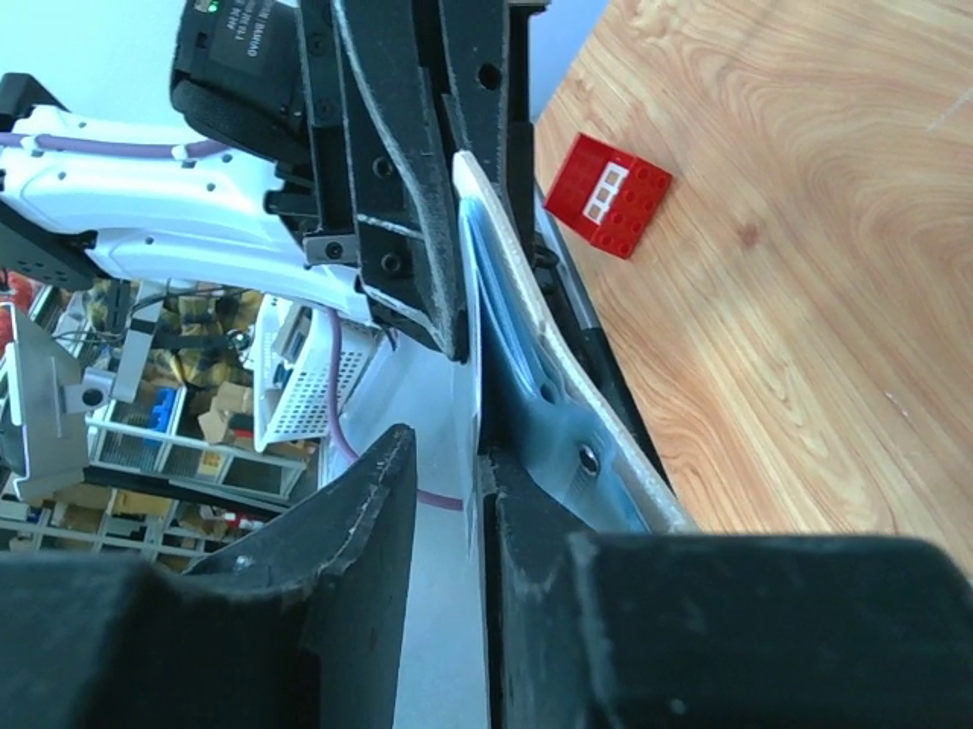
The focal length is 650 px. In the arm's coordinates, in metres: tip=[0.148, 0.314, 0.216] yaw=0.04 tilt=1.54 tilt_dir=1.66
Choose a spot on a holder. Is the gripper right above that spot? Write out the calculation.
Holder: pixel (548, 398)
Where the gripper would land: (939, 580)
Error right in the image ~ 0.025 m, ignoring height (the point only appears left of the landing spot because of the viewpoint)
Error up in the image ~ 0.000 m
Image right, in the arm's axes = (cos(yaw), sin(yaw)) = (cos(0.04), sin(0.04)) = (0.999, 0.040)
Image up, in the arm's axes = (-sin(yaw), cos(yaw)) = (-0.040, 0.999)
Move = error right * image right + error up * image up = 0.025 * (0.999, 0.040) + 0.000 * (-0.040, 0.999) = (0.025, 0.001) m
New position = tip + move = (0.148, 0.314) + (0.025, 0.001) = (0.173, 0.315) m
Distance to move = sqrt(0.025**2 + 0.001**2) = 0.025 m
Lined up (within 0.02 m)? 0.025 >= 0.02, so no
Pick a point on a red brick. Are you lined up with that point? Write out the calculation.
Red brick: pixel (608, 193)
Where the gripper would land: (939, 580)
Error right in the image ~ -0.084 m
Error up in the image ~ 0.278 m
Image right, in the arm's axes = (cos(yaw), sin(yaw)) = (cos(0.04), sin(0.04)) = (0.999, 0.040)
Image up, in the arm's axes = (-sin(yaw), cos(yaw)) = (-0.040, 0.999)
Move = error right * image right + error up * image up = -0.084 * (0.999, 0.040) + 0.278 * (-0.040, 0.999) = (-0.095, 0.274) m
New position = tip + move = (0.148, 0.314) + (-0.095, 0.274) = (0.053, 0.588) m
Distance to move = sqrt((-0.095)**2 + 0.274**2) = 0.290 m
Lined up (within 0.02 m)? 0.290 >= 0.02, so no
